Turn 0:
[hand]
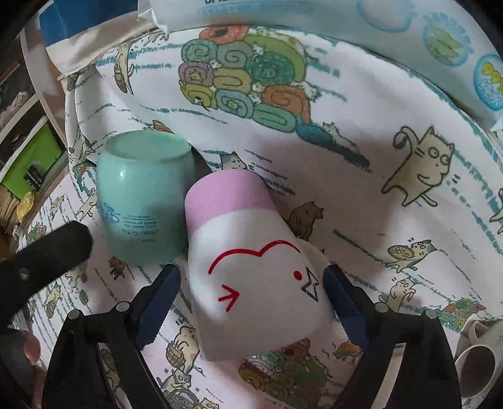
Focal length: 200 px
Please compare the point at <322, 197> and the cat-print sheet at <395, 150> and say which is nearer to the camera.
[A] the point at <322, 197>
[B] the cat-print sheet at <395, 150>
B

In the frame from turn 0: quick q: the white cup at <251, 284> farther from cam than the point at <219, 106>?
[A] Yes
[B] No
B

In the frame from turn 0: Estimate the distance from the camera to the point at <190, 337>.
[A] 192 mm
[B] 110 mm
B

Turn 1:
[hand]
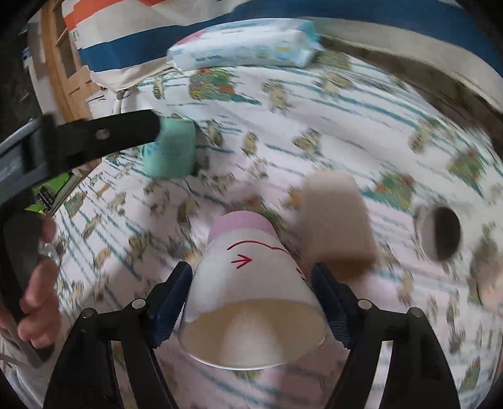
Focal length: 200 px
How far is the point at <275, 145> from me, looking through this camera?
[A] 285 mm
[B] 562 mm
A

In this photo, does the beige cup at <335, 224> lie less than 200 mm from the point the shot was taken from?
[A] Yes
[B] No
A

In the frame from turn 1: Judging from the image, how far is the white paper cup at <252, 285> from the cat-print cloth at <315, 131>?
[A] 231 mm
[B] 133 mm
A

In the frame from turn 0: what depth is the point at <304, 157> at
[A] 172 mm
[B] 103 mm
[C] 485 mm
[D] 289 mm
B

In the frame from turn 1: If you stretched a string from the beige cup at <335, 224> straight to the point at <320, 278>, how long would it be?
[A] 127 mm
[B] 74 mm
B

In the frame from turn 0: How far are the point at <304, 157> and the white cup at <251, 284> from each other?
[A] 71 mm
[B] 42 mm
A

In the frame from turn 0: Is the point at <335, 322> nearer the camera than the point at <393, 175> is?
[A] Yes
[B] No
B

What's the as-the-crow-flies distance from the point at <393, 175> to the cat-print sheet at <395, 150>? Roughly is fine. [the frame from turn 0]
16 mm

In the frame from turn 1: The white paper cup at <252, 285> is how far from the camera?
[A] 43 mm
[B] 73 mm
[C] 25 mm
B

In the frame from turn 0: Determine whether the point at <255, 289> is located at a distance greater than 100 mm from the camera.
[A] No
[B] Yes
A

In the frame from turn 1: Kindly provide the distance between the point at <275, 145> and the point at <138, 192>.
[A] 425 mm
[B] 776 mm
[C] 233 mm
C

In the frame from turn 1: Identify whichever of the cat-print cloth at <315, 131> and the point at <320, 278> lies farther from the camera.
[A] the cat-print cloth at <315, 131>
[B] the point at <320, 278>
A

